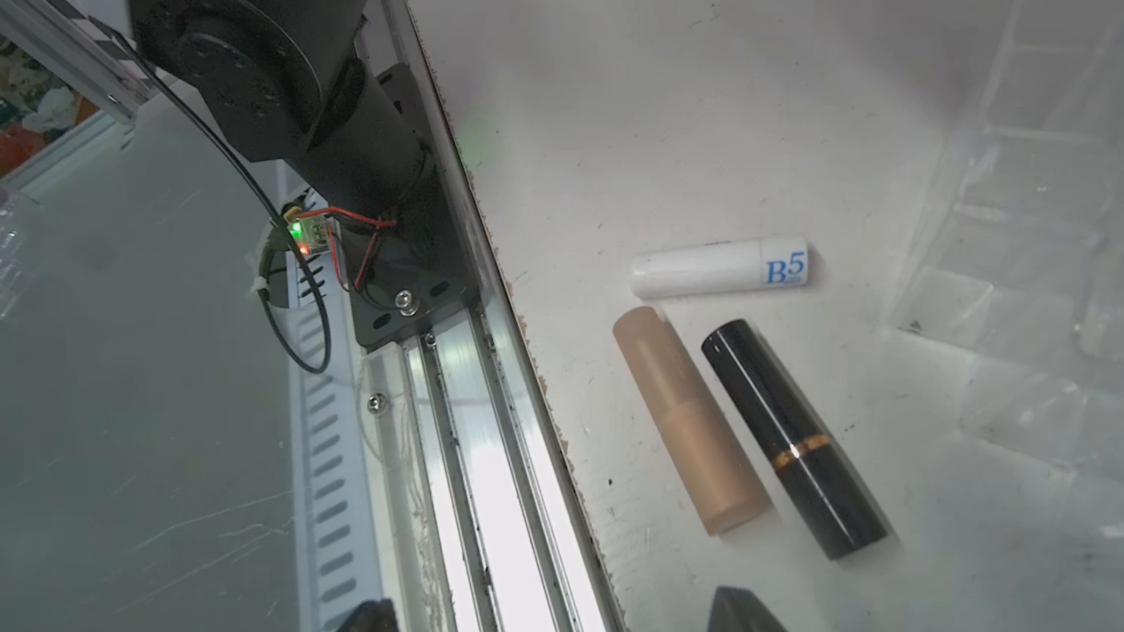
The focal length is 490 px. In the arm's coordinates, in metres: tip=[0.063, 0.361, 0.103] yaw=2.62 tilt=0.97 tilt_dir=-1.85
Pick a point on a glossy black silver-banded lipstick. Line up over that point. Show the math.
Glossy black silver-banded lipstick: pixel (800, 447)
Going straight down, the gripper lands at: (625, 608)
Gap right in the image ~ 0.063 m
Gap up in the image ~ 0.045 m
Image right, in the arm's axes = (cos(yaw), sin(yaw)) = (cos(2.62), sin(2.62)) = (-0.867, 0.498)
Image up, in the arm's axes = (-sin(yaw), cos(yaw)) = (-0.498, -0.867)
Move = gap right * image right + gap up * image up = 0.063 * (-0.867, 0.498) + 0.045 * (-0.498, -0.867) = (-0.077, -0.008) m
Target = tip + move = (0.063, 0.361) + (-0.077, -0.008) = (-0.014, 0.353) m
Distance to move = sqrt((-0.077)**2 + (-0.008)**2) = 0.077 m
Lined up to begin with (within 0.02 m)? 0.077 >= 0.02, so no
